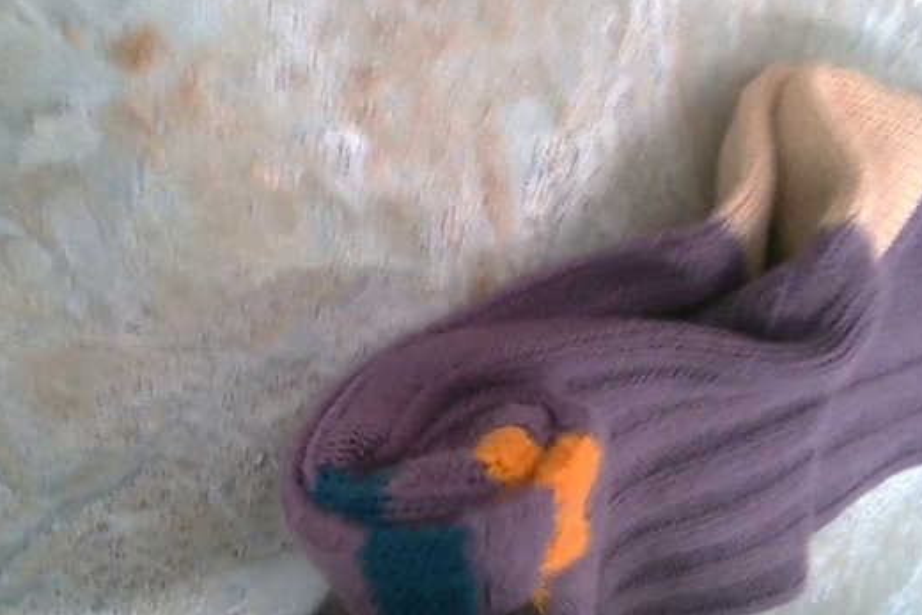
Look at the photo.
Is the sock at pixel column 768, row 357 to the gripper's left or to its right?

right

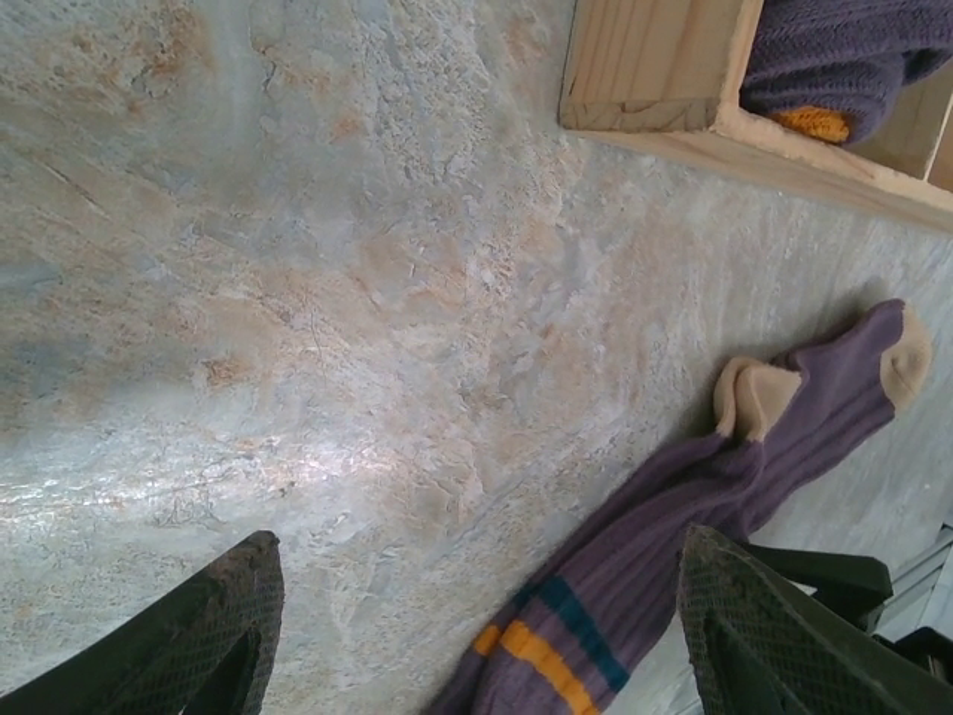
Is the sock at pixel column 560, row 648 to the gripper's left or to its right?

right

